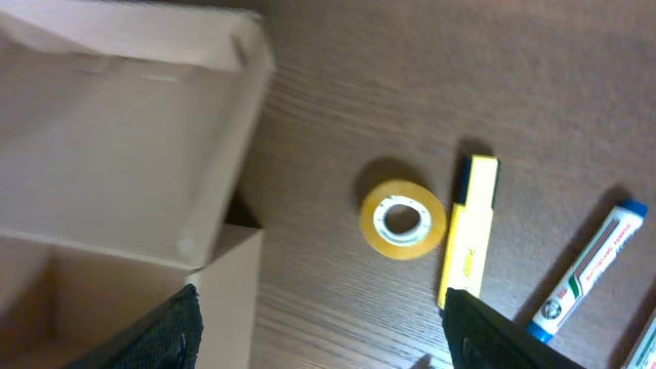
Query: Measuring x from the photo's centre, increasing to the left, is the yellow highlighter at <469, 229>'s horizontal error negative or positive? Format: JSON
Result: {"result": "negative"}
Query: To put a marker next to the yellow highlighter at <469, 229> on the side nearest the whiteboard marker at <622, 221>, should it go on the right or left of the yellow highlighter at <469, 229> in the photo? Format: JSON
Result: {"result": "right"}
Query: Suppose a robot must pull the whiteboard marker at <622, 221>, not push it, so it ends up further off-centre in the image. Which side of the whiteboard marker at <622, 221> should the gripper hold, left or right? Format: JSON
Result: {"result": "right"}
